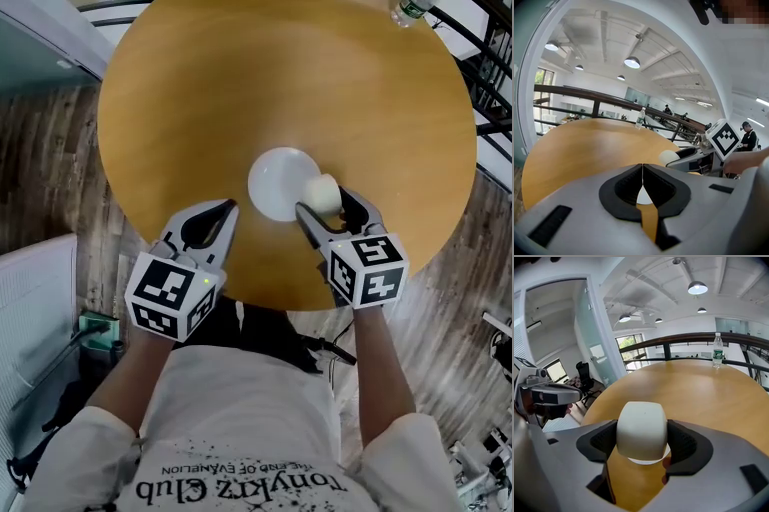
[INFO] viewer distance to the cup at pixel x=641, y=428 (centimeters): 6.7
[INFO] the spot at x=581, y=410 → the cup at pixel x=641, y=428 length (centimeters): 240.7
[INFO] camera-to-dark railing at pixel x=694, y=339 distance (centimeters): 48.9
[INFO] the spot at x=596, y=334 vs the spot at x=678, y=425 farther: spot at x=596, y=334
